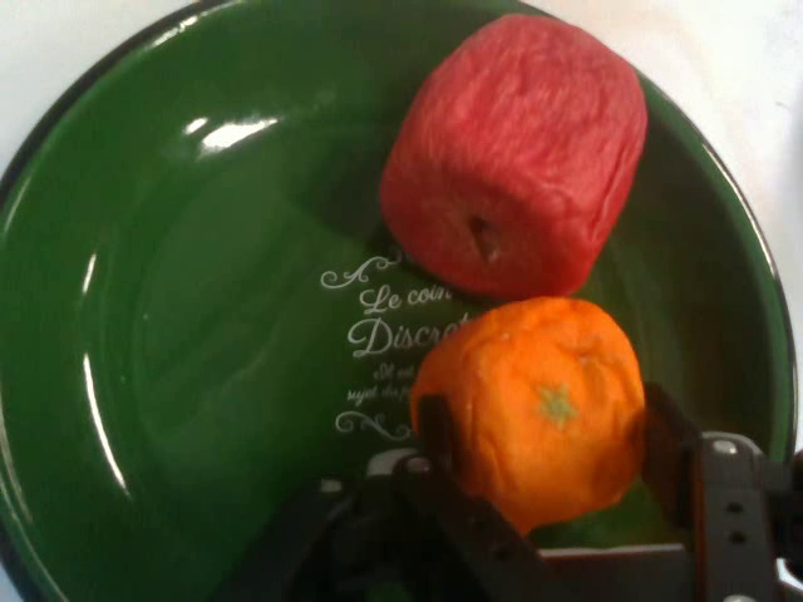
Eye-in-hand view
Operator: How much distance separates the camera from the dark green plate?
[A] 224 millimeters [B] 36 millimeters [C] 66 millimeters [D] 122 millimeters
Robot: [A] 224 millimeters
Operator: To grasp the red apple, what opening width is needed?
[A] 33 millimeters [B] 61 millimeters [C] 18 millimeters
Robot: [B] 61 millimeters
Operator: Quick one: depth of the red apple?
[A] 371 millimeters [B] 135 millimeters [C] 189 millimeters [D] 265 millimeters
Robot: [C] 189 millimeters
